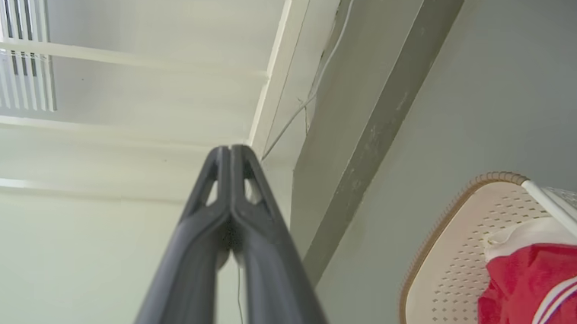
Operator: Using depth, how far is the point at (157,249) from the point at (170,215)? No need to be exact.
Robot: 10 cm.
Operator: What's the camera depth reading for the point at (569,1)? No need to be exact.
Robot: 51 cm.
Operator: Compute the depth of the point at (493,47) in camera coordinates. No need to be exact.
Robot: 61 cm.
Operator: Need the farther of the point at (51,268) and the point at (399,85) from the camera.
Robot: The point at (51,268).
